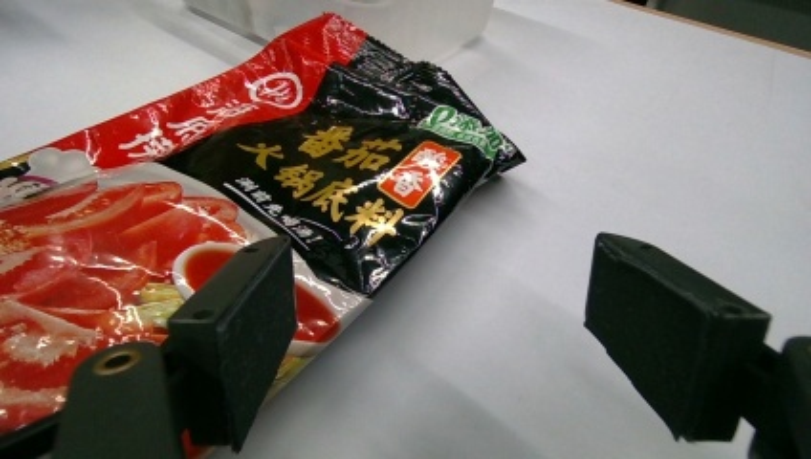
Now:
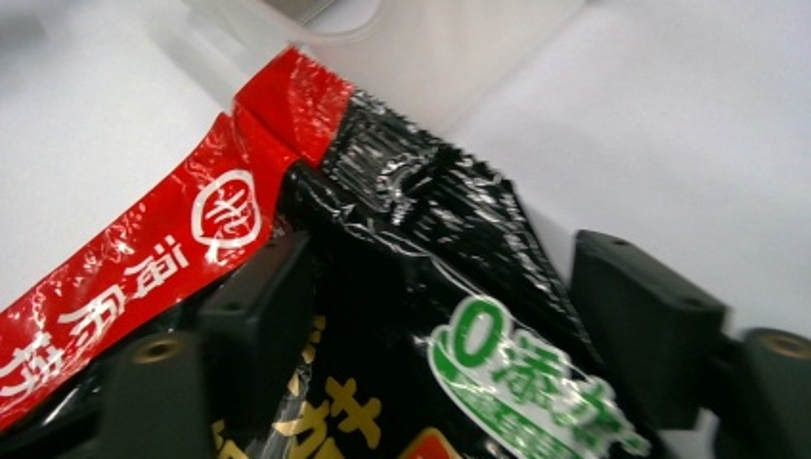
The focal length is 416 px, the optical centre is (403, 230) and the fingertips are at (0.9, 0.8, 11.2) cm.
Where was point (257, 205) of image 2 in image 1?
[299, 89]
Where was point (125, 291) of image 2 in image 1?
[209, 119]
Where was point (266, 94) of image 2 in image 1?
[308, 34]
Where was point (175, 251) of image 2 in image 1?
[240, 106]
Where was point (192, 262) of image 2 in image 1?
[253, 111]
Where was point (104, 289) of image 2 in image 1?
[194, 117]
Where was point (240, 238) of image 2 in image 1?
[285, 105]
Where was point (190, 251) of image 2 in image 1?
[251, 107]
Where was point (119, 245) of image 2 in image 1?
[202, 97]
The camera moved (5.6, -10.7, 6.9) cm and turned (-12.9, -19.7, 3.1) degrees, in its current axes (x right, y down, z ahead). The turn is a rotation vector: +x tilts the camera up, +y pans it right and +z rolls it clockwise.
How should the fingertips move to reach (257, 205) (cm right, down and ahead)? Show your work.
In image 1: (299, 89)
Lens distortion: small
Without the rotation = (299, 89) rotated by (12.9, 19.7, -3.1) degrees = (431, -18)
Parallax in y = -18 - 205 = -223 px
Pixels from centre = -18 - 230 = -248 px
Depth = (focal length * move down - pixels from centre * move ahead) / parallax = (416 * (-10.7) - (-248) * 6.9) / (-223) = (-4451.2 - (-1711.2)) / (-223) = -2740 / (-223) = 12.3 cm
Right of the camera = (x - centre x) * depth / focal length = (257 - 403) * 12.3 / 416 = -4.3 cm
Down from the camera = (y - centre y) * depth / focal length = (205 - 230) * 12.3 / 416 = -0.7 cm
From the fingertips = (right, down, depth) - fingertips = (-4.3, -0.7, 12.3) - (0.9, 0.8, 11.2) = (-5.2, -1.5, 1.1) cm
Between the fingers? no
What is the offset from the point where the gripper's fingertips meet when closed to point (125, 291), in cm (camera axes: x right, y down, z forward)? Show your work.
In image 1: (209, 119)
Lens distortion: small
Without the rotation = (209, 119) rotated by (12.9, 19.7, -3.1) degrees = (348, 34)
Parallax in y = 34 - 291 = -257 px
Pixels from centre = 34 - 230 = -196 px
Depth = (focal length * move down - pixels from centre * move ahead) / parallax = (416 * (-10.7) - (-196) * 6.9) / (-257) = (-4451.2 - (-1352.4)) / (-257) = -3098.8 / (-257) = 12.1 cm
Right of the camera = (x - centre x) * depth / focal length = (125 - 403) * 12.1 / 416 = -8.1 cm
Down from the camera = (y - centre y) * depth / focal length = (291 - 230) * 12.1 / 416 = 1.8 cm
From the fingertips = (right, down, depth) - fingertips = (-8.1, 1.8, 12.1) - (0.9, 0.8, 11.2) = (-9.0, 1.0, 0.9) cm
Between the fingers? no
